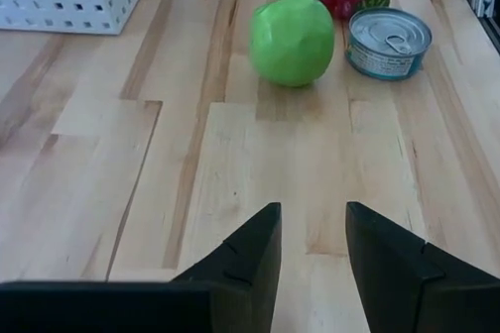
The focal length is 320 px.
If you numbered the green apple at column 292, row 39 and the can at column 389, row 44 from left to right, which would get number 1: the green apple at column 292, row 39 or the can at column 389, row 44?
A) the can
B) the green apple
B)
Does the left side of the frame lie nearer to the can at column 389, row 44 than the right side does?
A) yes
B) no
B)
